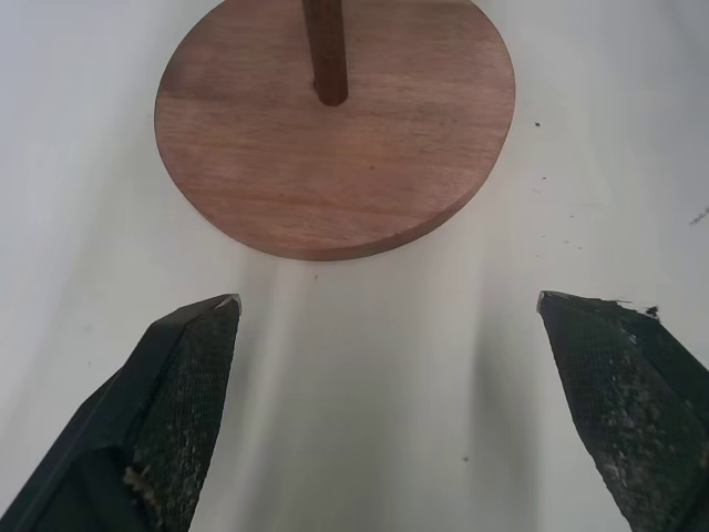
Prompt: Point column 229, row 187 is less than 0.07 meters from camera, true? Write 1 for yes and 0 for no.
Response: 0

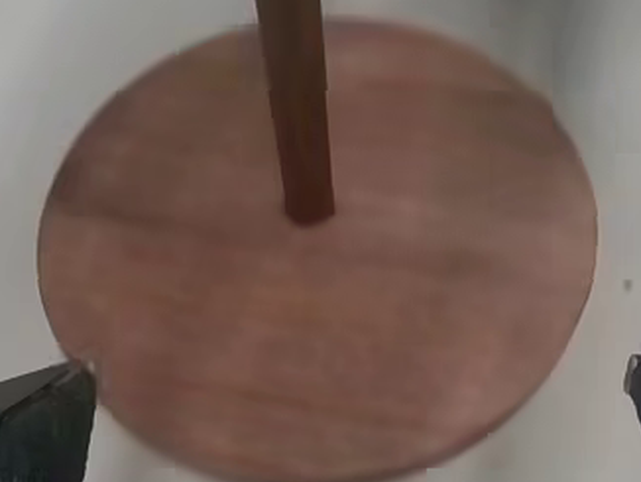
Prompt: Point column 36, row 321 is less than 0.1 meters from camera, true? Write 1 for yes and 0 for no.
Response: 0

